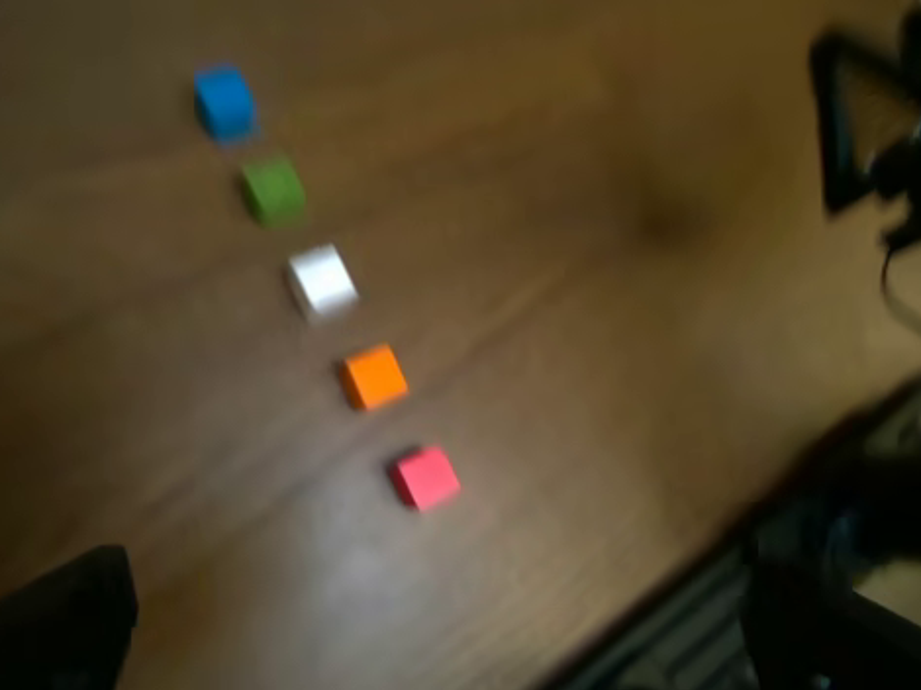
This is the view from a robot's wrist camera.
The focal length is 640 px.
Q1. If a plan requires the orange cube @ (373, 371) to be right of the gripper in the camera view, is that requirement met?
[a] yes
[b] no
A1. b

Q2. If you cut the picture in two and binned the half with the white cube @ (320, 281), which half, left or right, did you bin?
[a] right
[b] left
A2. b

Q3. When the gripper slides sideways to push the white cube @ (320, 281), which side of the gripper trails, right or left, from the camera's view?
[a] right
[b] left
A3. a

